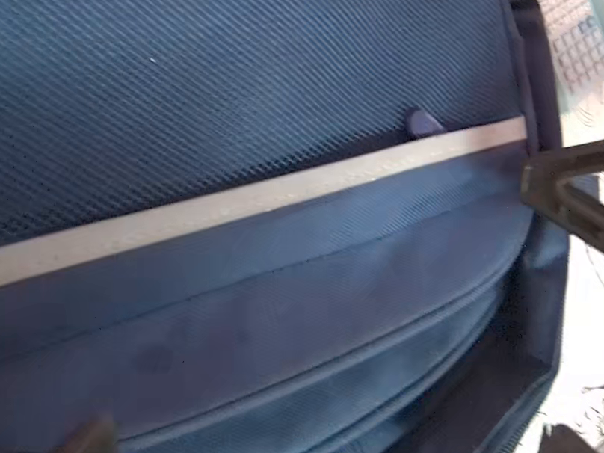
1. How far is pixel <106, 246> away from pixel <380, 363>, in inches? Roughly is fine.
4 inches
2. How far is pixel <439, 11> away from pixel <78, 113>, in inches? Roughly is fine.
6 inches
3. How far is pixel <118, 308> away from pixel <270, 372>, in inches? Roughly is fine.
2 inches
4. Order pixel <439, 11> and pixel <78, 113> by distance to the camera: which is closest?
pixel <78, 113>
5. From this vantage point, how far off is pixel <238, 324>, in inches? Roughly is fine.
6 inches
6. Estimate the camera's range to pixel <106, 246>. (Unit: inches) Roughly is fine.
6 inches
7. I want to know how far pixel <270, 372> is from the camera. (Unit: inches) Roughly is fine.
6 inches
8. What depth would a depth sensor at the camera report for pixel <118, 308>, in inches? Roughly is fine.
6 inches
